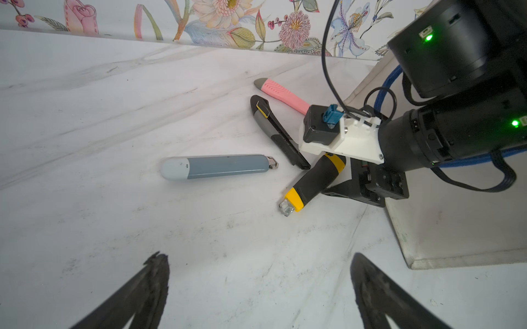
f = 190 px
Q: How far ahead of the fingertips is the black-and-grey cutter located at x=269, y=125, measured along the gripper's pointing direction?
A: 241mm
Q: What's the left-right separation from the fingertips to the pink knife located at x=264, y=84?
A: right: 7mm
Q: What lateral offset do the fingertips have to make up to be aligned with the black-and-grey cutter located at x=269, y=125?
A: right: 15mm
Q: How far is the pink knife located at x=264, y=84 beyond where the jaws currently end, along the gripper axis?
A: 329mm
